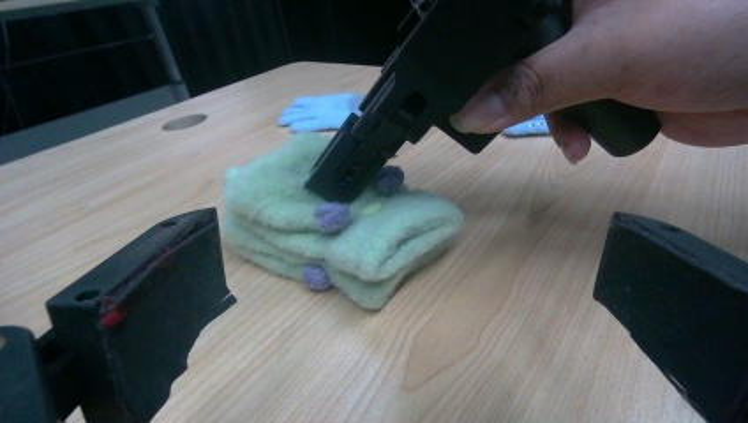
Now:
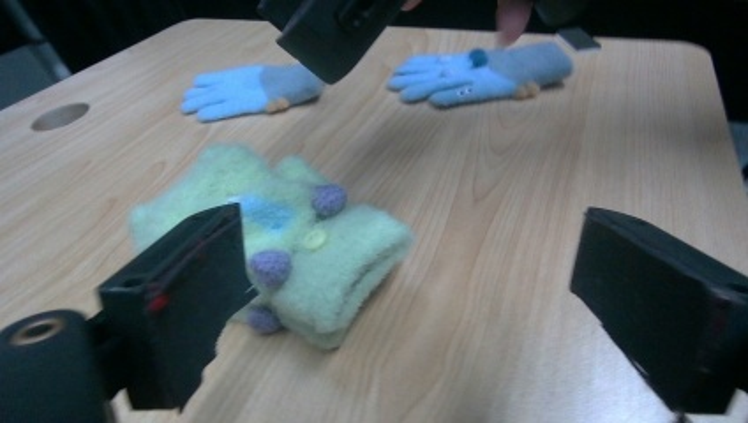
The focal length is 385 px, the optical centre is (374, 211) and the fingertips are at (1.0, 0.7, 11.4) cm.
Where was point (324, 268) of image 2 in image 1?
[375, 226]
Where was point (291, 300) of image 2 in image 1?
[342, 250]
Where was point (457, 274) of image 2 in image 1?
[505, 269]
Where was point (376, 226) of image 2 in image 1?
[427, 201]
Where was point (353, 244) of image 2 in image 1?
[404, 211]
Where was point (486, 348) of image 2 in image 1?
[524, 333]
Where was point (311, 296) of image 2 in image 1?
[359, 246]
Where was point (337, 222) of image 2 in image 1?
[393, 198]
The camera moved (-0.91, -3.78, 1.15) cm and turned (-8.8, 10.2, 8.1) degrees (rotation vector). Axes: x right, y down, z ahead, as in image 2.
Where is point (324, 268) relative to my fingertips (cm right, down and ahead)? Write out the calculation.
Same point in image 1: (375, 226)
Lens distortion: small
With the camera's turn undone = (375, 226) rotated by (8.8, -10.2, -8.1) degrees = (304, 171)
Disparity in y = 171 − 268 = -97 px
Pixels from centre = 171 − 211 = -40 px
Depth = (focal length × move down − pixels from centre × move ahead) / disparity = (385 × (-3.78) − (-40) × 1.15) / (-97) = (-1455.3 − (-46)) / (-97) = -1409.3 / (-97) = 14.5 cm
Right of the camera = (x − centre x) × depth / focal length = (324 − 374) × 14.5 / 385 = -1.9 cm
Down from the camera = (y − centre y) × depth / focal length = (268 − 211) × 14.5 / 385 = 2.1 cm
Offset = (right, down, depth) − fingertips = (-1.9, 2.1, 14.5) − (1.0, 0.7, 11.4) = (-2.9, 1.4, 3.1) cm
Between the fingers? no
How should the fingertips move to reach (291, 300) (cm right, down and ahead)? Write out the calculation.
Same point in image 1: (342, 250)
Lens distortion: small
With the camera's turn undone = (342, 250) rotated by (8.8, -10.2, -8.1) degrees = (273, 200)
Disparity in y = 200 − 300 = -100 px
Pixels from centre = 200 − 211 = -11 px
Depth = (focal length × move down − pixels from centre × move ahead) / disparity = (385 × (-3.78) − (-11) × 1.15) / (-100) = (-1455.3 − (-12.65)) / (-100) = -1442.65 / (-100) = 14.4 cm
Right of the camera = (x − centre x) × depth / focal length = (291 − 374) × 14.4 / 385 = -3.1 cm
Down from the camera = (y − centre y) × depth / focal length = (300 − 211) × 14.4 / 385 = 3.3 cm
Offset = (right, down, depth) − fingertips = (-3.1, 3.3, 14.4) − (1.0, 0.7, 11.4) = (-4.1, 2.6, 3.0) cm
Between the fingers? no
